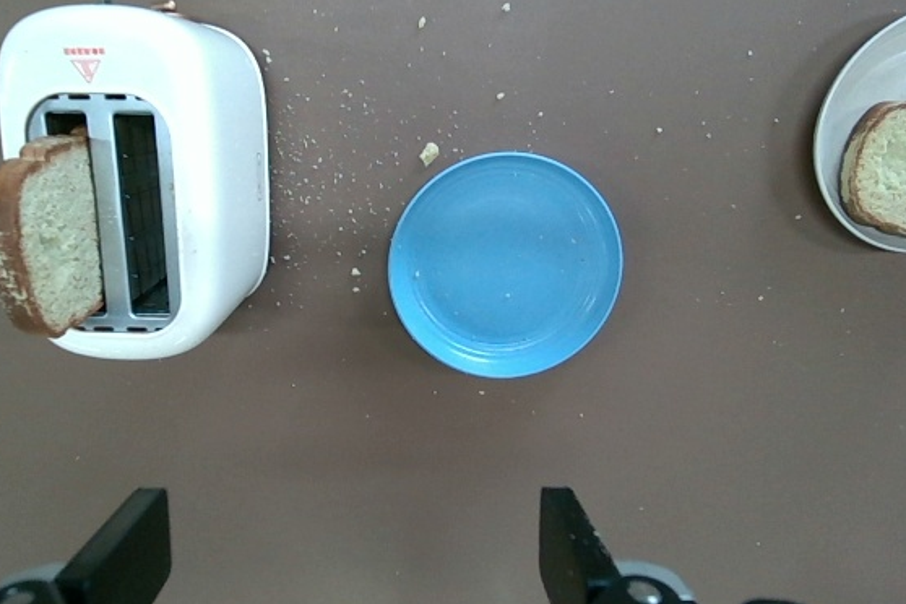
(1) Relative to the toaster, is steering to the right a move toward or away from it?
Solution: Away from
(2) Suppose the toaster gets flicked horizontally so it crosses the whole picture before leaving. Does it go left or right?
Solution: Right
